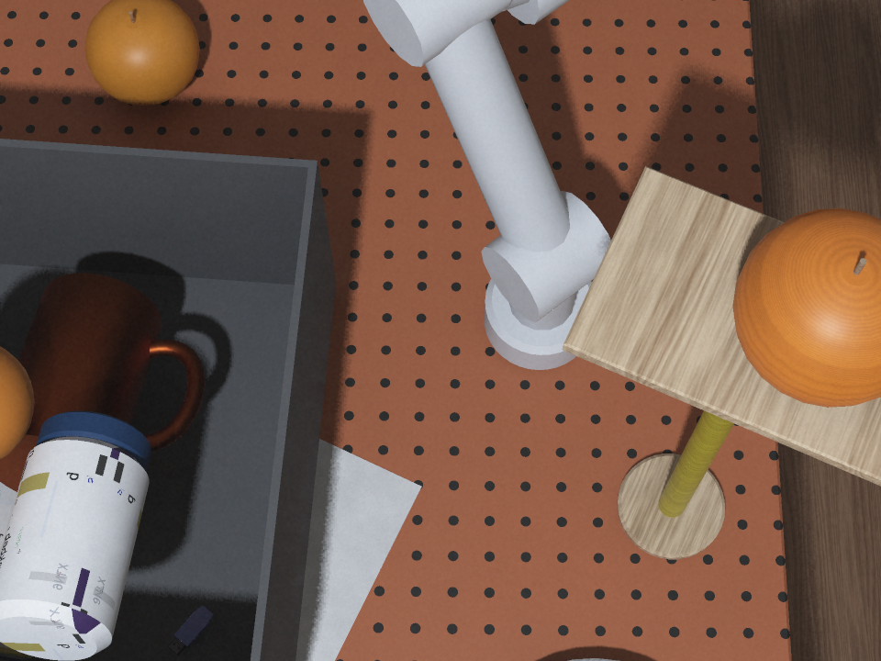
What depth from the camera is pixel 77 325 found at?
2.913ft

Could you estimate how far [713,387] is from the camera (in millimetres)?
660

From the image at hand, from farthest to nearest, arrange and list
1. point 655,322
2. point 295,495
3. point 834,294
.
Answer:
point 295,495
point 655,322
point 834,294

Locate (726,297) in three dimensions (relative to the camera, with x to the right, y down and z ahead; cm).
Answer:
(12.1, -1.4, 67.4)

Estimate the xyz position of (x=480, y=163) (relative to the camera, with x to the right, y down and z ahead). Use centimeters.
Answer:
(2.1, -8.8, 84.7)

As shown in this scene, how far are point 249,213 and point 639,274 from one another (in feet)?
1.00

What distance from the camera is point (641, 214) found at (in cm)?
68.8

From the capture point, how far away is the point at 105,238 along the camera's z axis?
0.96 meters

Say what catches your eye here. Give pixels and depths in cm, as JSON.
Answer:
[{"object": "plug", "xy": [191, 630], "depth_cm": 92.3}, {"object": "mug", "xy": [97, 359], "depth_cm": 88.0}]

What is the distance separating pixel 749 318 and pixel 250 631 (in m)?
0.43

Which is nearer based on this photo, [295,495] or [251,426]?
[295,495]

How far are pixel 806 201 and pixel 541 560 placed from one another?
96.6 centimetres

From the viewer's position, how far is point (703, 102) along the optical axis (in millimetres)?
1058

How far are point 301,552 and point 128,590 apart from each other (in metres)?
0.11

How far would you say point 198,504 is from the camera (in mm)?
956

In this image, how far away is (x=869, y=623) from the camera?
163.1 cm

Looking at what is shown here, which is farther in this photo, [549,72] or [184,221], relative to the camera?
[549,72]

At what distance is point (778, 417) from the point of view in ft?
2.15
